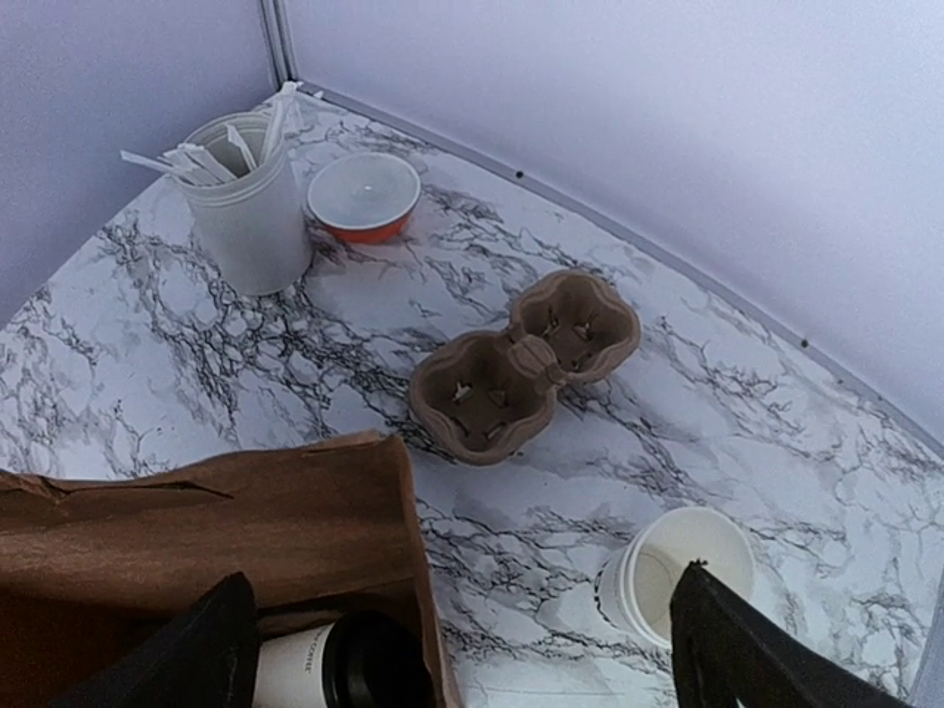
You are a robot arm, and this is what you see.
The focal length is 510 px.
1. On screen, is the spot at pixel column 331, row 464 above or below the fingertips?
Above.
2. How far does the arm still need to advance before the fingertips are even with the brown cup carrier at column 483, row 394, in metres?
Around 0.322 metres.
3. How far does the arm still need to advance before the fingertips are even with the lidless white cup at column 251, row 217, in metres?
Around 0.356 metres.
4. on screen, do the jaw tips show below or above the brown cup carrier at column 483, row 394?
Below.
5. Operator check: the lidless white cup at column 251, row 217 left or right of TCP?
Left.
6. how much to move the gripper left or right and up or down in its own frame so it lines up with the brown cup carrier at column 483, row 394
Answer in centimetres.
Right by 2.1 centimetres / down by 14.3 centimetres.
